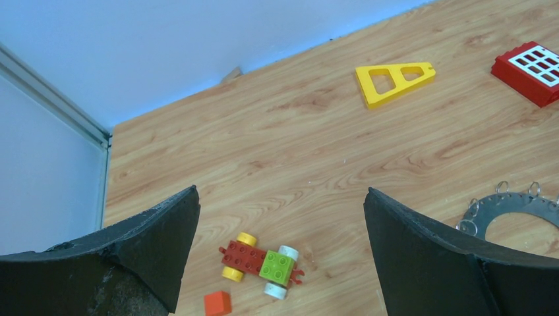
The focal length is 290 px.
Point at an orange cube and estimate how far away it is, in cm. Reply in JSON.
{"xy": [216, 299], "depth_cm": 35.7}
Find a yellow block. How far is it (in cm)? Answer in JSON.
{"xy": [395, 70], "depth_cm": 50.5}
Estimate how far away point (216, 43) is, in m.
0.570
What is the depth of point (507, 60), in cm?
43.8
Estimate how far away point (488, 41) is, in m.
0.511
